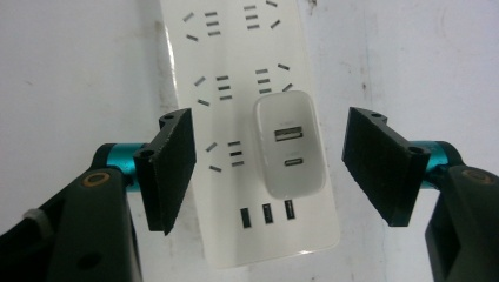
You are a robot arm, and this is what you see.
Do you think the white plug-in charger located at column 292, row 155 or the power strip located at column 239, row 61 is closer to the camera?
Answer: white plug-in charger
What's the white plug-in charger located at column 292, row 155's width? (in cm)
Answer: 2.6
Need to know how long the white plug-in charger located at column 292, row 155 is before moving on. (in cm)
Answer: 4.7
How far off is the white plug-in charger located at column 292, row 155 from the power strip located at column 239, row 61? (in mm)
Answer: 80
